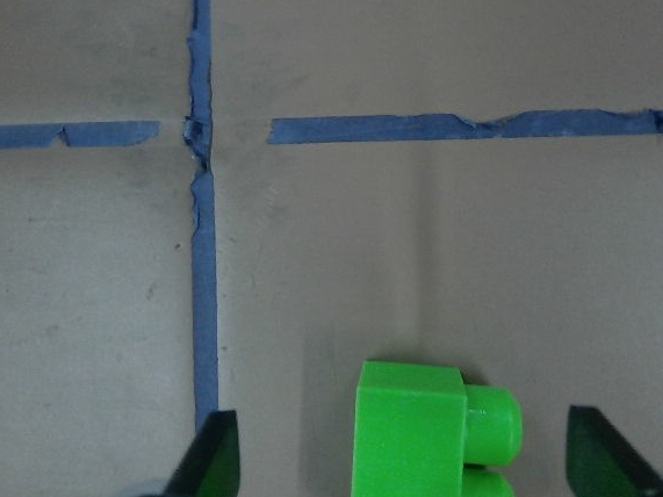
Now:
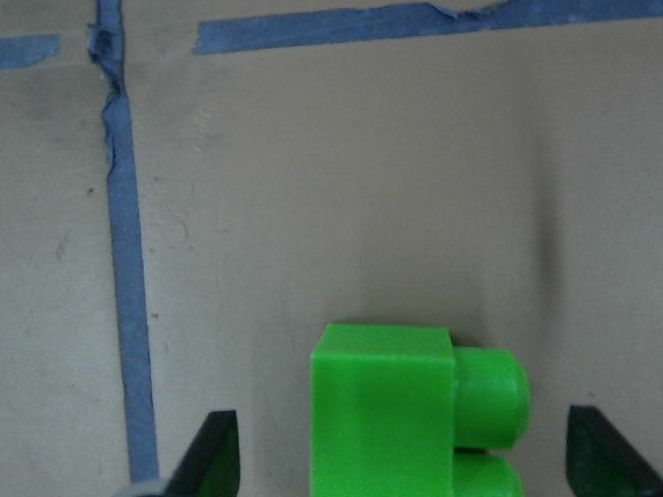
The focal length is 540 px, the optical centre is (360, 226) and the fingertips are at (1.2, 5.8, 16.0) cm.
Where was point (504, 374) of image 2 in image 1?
[503, 407]
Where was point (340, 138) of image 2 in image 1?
[380, 215]
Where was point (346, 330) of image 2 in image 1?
[381, 367]
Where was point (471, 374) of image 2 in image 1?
[479, 407]
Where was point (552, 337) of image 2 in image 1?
[540, 379]
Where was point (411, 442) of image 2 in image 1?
[431, 458]
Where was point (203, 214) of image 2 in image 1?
[268, 269]
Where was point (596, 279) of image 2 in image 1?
[576, 334]
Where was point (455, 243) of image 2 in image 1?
[467, 301]
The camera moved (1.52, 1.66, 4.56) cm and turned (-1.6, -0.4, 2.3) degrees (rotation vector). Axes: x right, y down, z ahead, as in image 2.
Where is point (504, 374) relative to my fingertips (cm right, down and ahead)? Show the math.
Match in image 1: (503, 407)
Lens distortion: small
Without the rotation = (503, 407) rotated by (1.6, 0.4, -2.3) degrees = (513, 385)
Disparity in y = 385 - 374 = 11 px
Pixels from centre = 385 - 226 = 159 px
Depth = (focal length * move down - pixels from centre * move ahead) / disparity = (540 * 1.66 - 159 * 4.56) / 11 = (896.4 - 725.04) / 11 = 171.36 / 11 = 15.6 cm
Right of the camera = (x - centre x) * depth / focal length = (504 - 360) * 15.6 / 540 = 4.2 cm
Down from the camera = (y - centre y) * depth / focal length = (374 - 226) * 15.6 / 540 = 4.3 cm
From the fingertips = (right, down, depth) - fingertips = (4.2, 4.3, 15.6) - (1.2, 5.8, 16.0) = (3.0, -1.5, -0.4) cm
Is that point where the fingertips would close? maybe
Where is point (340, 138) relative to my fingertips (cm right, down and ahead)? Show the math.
Match in image 1: (380, 215)
Lens distortion: small
Without the rotation = (380, 215) rotated by (1.6, 0.4, -2.3) degrees = (383, 199)
Disparity in y = 199 - 138 = 61 px
Pixels from centre = 199 - 226 = -27 px
Depth = (focal length * move down - pixels from centre * move ahead) / disparity = (540 * 1.66 - (-27) * 4.56) / 61 = (896.4 - (-123.12)) / 61 = 1019.52 / 61 = 16.7 cm
Right of the camera = (x - centre x) * depth / focal length = (340 - 360) * 16.7 / 540 = -0.6 cm
Down from the camera = (y - centre y) * depth / focal length = (138 - 226) * 16.7 / 540 = -2.7 cm
From the fingertips = (right, down, depth) - fingertips = (-0.6, -2.7, 16.7) - (1.2, 5.8, 16.0) = (-1.8, -8.5, 0.7) cm
Is that point where the fingertips would close? no
